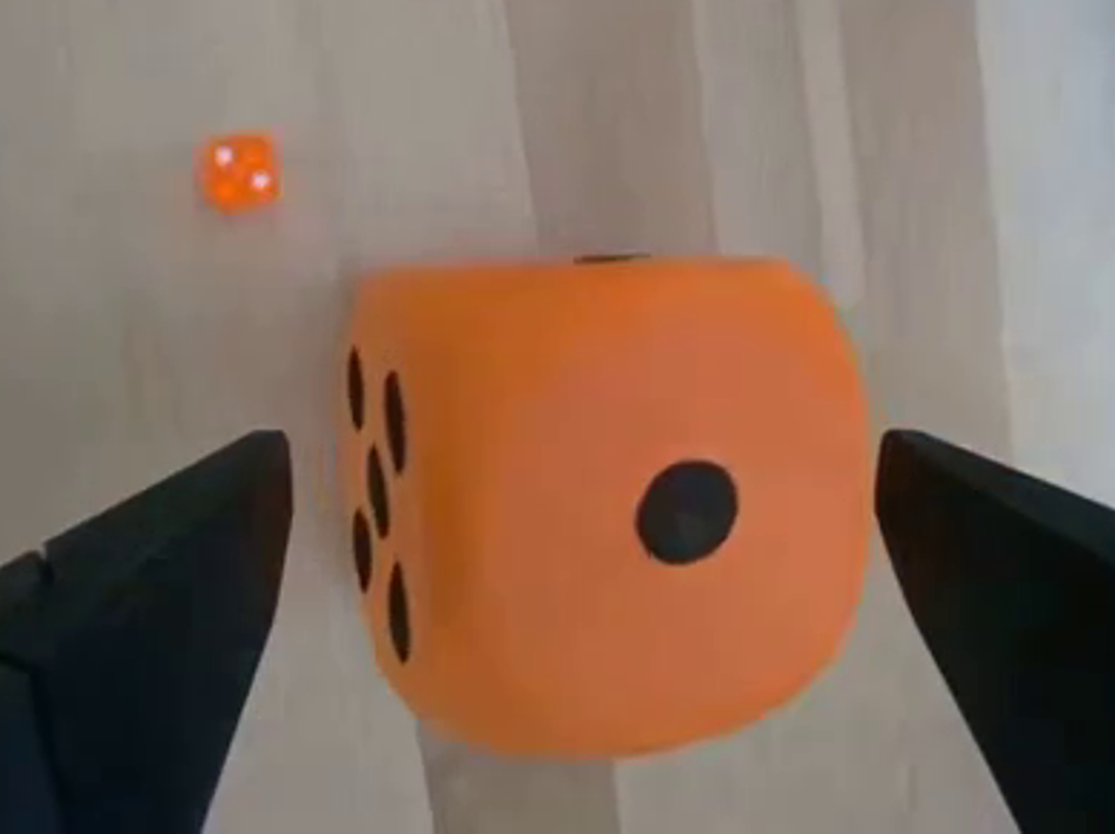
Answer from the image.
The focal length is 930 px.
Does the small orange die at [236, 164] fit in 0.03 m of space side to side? yes
